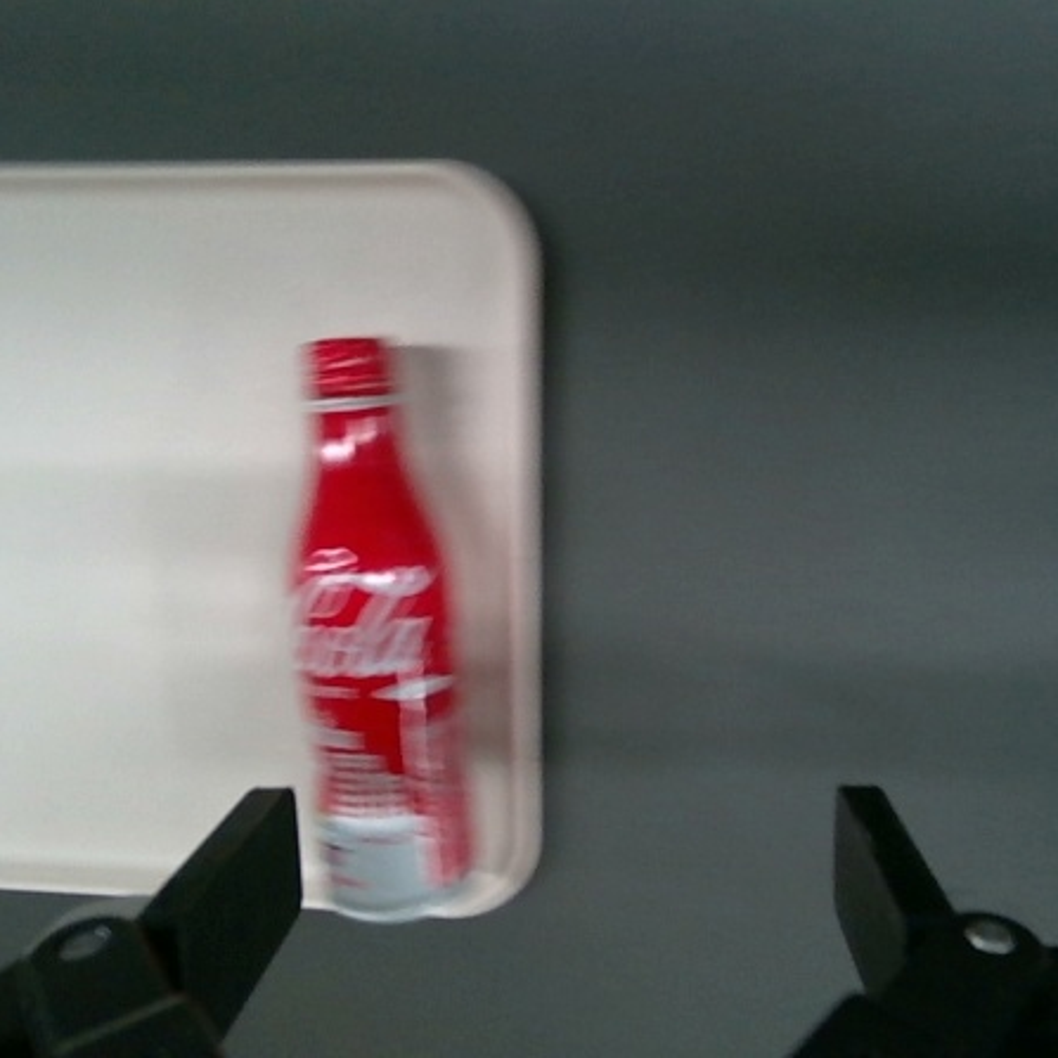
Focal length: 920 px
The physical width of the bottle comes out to 48 millimeters.
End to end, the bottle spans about 185 millimeters.
